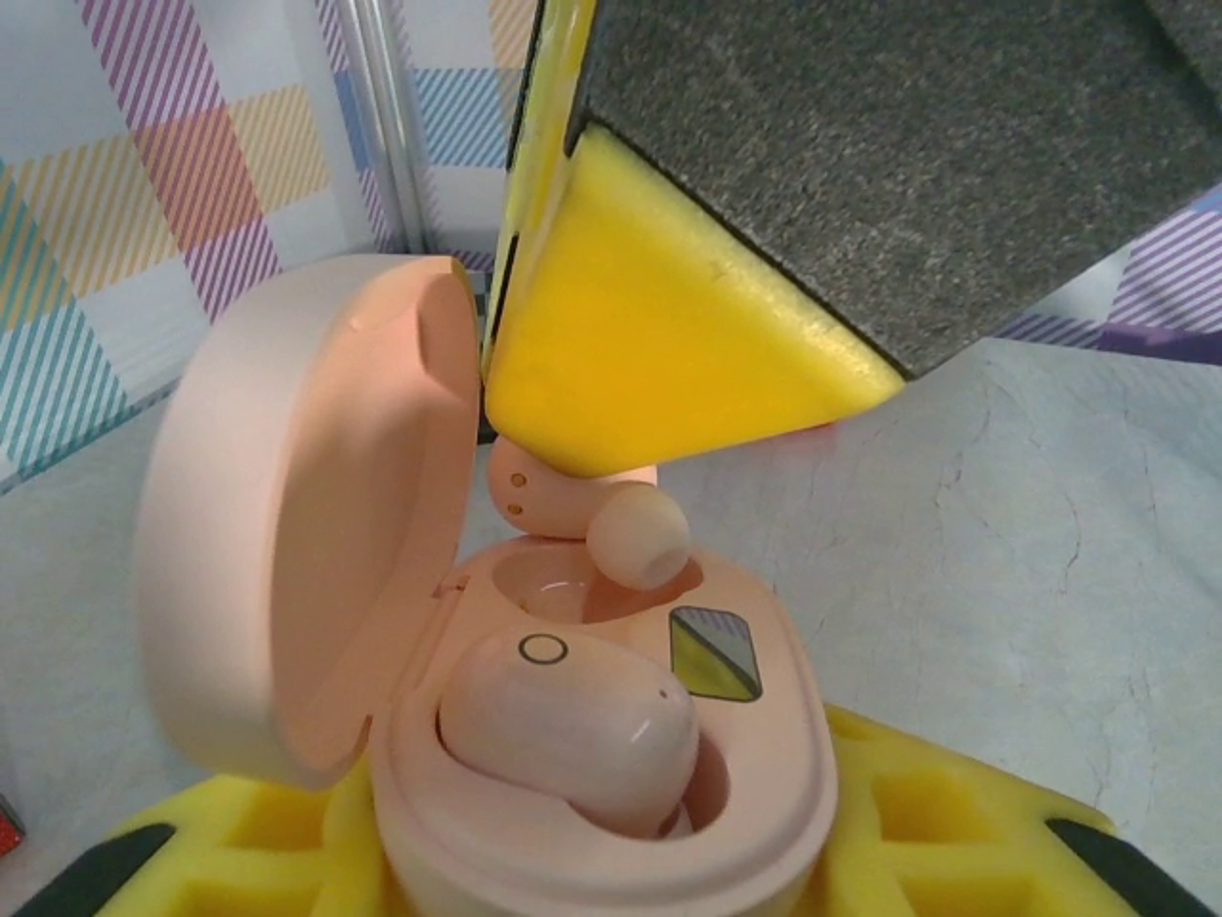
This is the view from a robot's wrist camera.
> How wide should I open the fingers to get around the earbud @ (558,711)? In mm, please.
I'd estimate 13 mm.
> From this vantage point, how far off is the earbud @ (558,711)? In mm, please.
Maybe 59 mm.
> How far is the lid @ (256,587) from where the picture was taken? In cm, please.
It's roughly 5.2 cm from the lens.
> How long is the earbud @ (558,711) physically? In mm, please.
22 mm end to end.
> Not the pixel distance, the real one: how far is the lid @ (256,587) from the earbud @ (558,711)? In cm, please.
Roughly 2.4 cm in a straight line.
